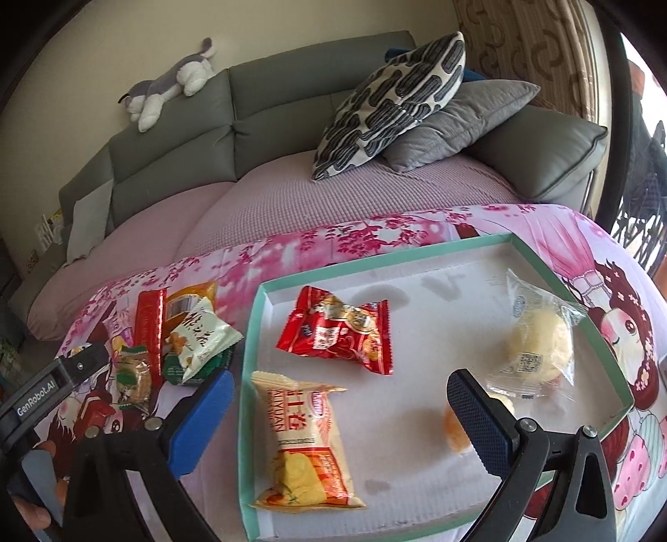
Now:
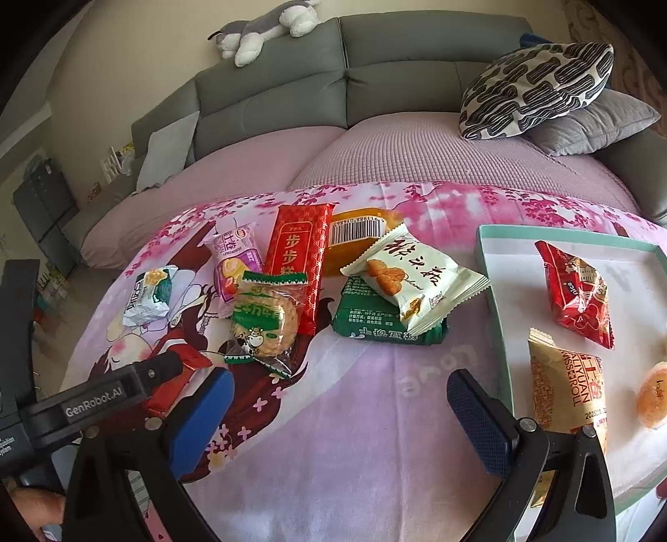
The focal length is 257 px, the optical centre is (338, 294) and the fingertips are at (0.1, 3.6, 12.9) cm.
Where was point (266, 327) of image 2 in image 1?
[132, 383]
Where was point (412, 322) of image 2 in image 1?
[186, 374]
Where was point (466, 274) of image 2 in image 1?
[229, 333]
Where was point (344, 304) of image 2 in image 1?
[166, 364]
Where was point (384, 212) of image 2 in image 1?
[208, 283]
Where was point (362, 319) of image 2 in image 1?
[174, 373]
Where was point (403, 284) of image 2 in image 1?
[184, 348]
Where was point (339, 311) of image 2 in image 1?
[163, 369]
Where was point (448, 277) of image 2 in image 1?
[215, 337]
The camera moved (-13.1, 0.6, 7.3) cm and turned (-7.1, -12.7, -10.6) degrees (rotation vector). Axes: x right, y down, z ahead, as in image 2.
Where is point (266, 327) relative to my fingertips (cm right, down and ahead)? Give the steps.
In image 1: (132, 383)
Lens distortion: too large to triangulate
Estimated depth ≈ 17.4 cm
Right of the camera = (x - centre x) × depth / focal length = (266 - 338) × 17.4 / 257 = -4.9 cm
Down from the camera = (y - centre y) × depth / focal length = (327 - 294) × 17.4 / 257 = 2.2 cm
Offset = (right, down, depth) - fingertips = (-4.9, 2.2, 17.4) - (0.1, 3.6, 12.9) = (-5.0, -1.4, 4.5) cm
Would closing now pinch that exact spot? no
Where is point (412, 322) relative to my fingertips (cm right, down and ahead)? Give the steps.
In image 1: (186, 374)
Lens distortion: too large to triangulate
Estimated depth ≈ 13.5 cm
Right of the camera = (x - centre x) × depth / focal length = (412 - 338) × 13.5 / 257 = 3.9 cm
Down from the camera = (y - centre y) × depth / focal length = (322 - 294) × 13.5 / 257 = 1.5 cm
Offset = (right, down, depth) - fingertips = (3.9, 1.5, 13.5) - (0.1, 3.6, 12.9) = (3.8, -2.1, 0.6) cm
Would closing now pinch that exact spot? no
